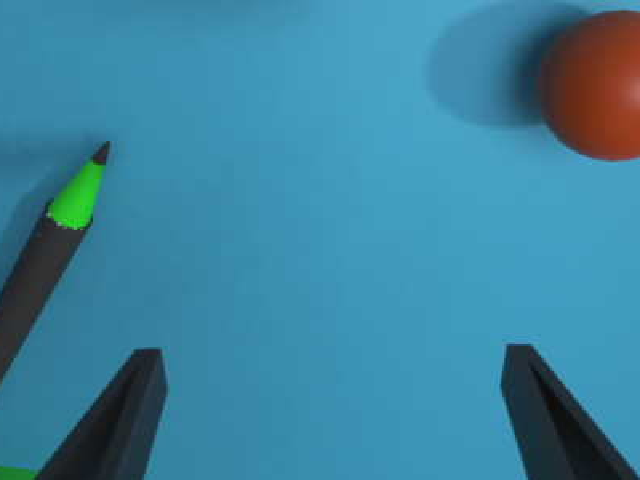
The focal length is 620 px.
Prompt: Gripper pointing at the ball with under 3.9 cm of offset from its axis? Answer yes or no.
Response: No

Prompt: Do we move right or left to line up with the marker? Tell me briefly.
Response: Left, that's it.

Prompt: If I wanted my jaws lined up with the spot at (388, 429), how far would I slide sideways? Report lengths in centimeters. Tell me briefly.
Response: Estimate: 2.2 cm to the right.

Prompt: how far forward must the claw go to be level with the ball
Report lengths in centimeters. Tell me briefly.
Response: 6.0 cm in the pointing direction.

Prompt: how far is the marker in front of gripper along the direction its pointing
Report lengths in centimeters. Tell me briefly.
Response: 7.9 cm or so.

